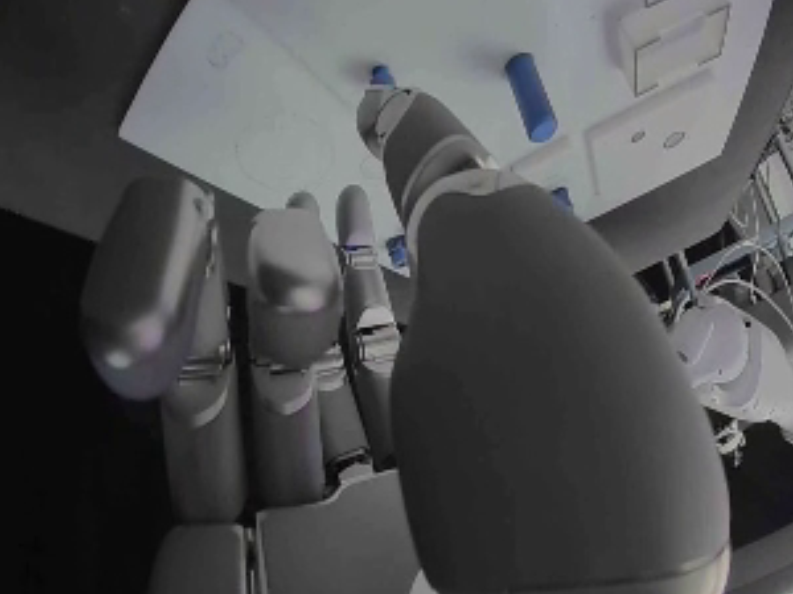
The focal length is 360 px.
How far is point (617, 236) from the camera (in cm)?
46.6
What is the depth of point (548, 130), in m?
0.159
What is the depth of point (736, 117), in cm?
27.7
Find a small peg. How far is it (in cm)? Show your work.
Pixel: (532, 93)
Edge pixels: (515, 54), (547, 141)
Apparent size = √((547 − 515)² + (141 − 54)²) = 93 px
Physical size ≈ 4.0 cm
Depth = focal length × physical size ÷ apparent size = 360 × 4.0 ÷ 93 = 15.5 cm
